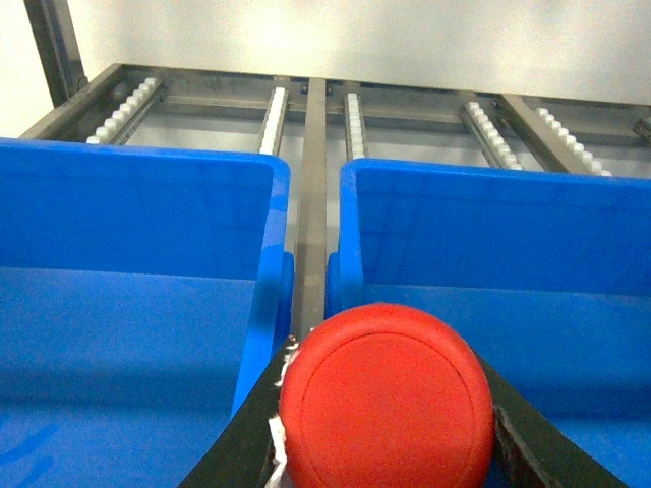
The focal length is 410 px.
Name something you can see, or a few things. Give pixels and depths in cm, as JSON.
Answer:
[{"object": "round red mushroom-cap push button", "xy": [386, 402], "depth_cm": 6.8}]

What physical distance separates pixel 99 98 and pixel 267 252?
0.743m

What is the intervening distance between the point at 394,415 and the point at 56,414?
0.395 m

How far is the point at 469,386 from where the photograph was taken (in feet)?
0.228

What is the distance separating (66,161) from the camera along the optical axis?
1.201 feet

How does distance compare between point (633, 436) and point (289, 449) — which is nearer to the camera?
point (289, 449)

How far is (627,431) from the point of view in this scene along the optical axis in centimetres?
38.9

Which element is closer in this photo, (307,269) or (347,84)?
(307,269)

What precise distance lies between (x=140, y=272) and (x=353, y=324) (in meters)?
0.449

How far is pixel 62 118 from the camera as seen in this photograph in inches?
28.51

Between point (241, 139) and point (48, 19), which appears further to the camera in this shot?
point (241, 139)

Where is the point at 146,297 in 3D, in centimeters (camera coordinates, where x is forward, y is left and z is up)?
(44.1, 20.2, -4.3)

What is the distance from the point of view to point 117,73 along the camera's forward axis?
86.9 cm

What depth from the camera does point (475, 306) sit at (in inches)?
18.57

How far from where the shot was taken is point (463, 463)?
6.7 centimetres

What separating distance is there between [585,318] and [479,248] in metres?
0.160

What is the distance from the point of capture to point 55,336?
1.329 feet

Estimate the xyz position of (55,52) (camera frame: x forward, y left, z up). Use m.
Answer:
(0.731, 0.499, 0.366)
